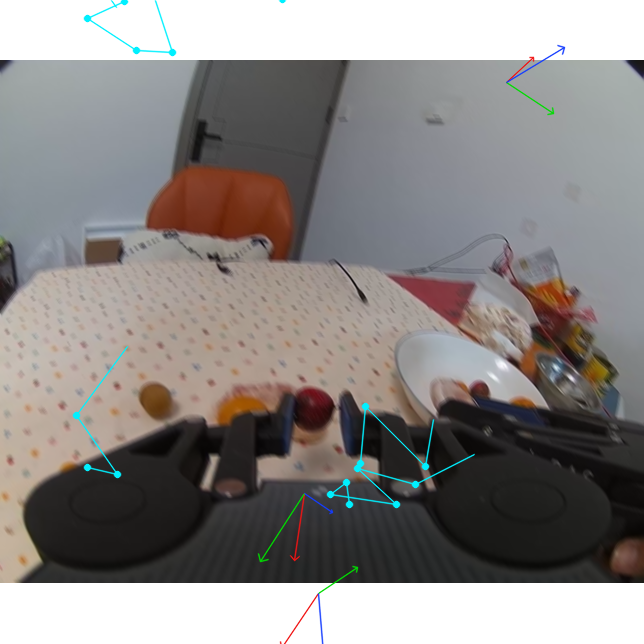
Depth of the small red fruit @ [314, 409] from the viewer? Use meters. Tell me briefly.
0.144 meters.
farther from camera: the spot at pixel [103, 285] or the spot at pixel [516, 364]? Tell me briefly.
The spot at pixel [516, 364].
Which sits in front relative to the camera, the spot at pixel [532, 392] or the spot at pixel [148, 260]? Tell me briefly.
Going with the spot at pixel [532, 392].
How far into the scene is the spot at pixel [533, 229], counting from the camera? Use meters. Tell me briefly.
Depth: 0.730 meters.
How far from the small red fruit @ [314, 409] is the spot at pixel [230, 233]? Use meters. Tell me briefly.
Roughly 0.908 meters in a straight line.
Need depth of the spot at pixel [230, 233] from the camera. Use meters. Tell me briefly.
Approximately 0.927 meters.
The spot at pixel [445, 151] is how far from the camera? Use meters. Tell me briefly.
Depth: 0.965 meters.
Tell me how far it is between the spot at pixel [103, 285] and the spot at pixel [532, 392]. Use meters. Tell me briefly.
roughly 0.605 meters
